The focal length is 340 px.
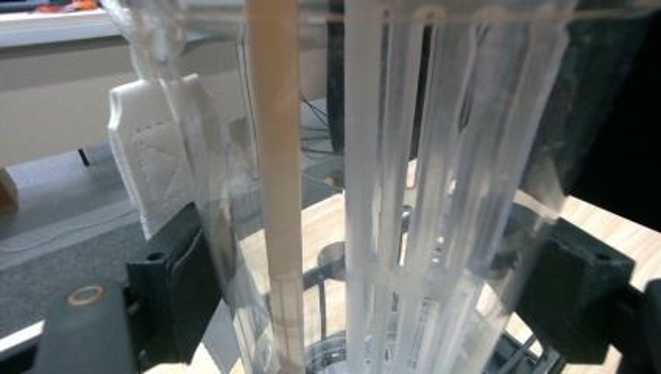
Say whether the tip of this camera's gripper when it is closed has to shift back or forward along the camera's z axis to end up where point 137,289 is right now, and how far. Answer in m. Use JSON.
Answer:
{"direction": "back", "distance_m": 0.047}

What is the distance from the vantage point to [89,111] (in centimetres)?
117.2

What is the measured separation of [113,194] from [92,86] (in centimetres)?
54.9

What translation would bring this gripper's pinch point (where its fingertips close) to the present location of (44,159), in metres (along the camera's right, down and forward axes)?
(-1.504, -0.152, 1.637)

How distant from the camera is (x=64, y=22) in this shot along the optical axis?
1.00 m

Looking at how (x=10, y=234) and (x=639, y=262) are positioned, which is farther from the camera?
(x=10, y=234)

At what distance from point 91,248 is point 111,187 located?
409mm

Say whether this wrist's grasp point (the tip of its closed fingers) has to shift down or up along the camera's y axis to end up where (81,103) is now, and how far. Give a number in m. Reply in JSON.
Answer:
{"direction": "up", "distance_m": 0.294}

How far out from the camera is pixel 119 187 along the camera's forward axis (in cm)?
154.4

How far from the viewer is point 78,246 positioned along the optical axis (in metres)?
1.24

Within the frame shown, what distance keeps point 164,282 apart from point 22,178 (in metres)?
2.11

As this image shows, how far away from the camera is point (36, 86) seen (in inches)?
41.55

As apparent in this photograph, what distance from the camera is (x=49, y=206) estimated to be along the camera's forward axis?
1.43m

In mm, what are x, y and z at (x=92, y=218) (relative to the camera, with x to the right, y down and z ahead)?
(-969, 128, 1367)

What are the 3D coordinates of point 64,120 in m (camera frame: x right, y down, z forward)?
(-0.908, -0.228, 1.144)

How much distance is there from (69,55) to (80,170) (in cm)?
81.1

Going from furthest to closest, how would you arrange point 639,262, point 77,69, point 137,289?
1. point 77,69
2. point 639,262
3. point 137,289

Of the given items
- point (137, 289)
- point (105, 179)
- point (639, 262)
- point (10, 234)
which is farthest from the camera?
point (105, 179)

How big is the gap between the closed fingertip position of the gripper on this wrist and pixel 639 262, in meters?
0.32

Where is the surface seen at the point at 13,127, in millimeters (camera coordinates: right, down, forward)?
(-1016, -193, 1075)

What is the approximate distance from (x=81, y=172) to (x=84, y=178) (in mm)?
71

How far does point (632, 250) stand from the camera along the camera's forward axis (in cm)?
29.8

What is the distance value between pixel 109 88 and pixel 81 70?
0.304 ft

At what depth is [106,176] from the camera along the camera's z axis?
1616 mm

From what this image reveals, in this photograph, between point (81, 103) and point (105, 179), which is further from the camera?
point (105, 179)

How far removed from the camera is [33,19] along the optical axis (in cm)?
98.4
